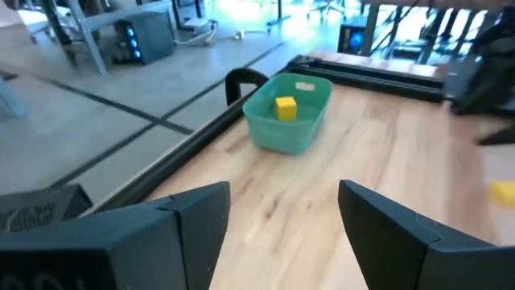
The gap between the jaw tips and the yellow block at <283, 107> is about 13.1 inches.
